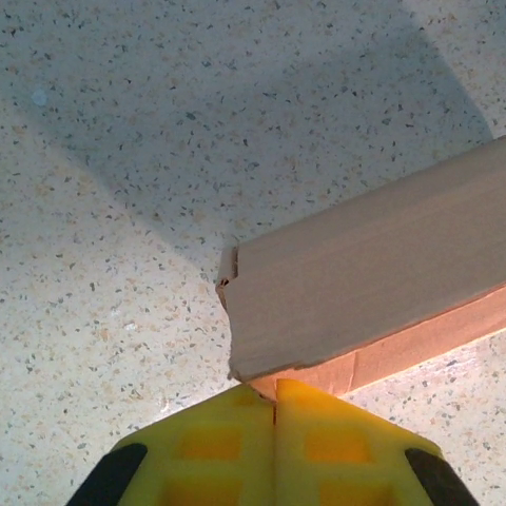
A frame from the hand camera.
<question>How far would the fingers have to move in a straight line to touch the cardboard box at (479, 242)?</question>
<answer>5.9 cm</answer>
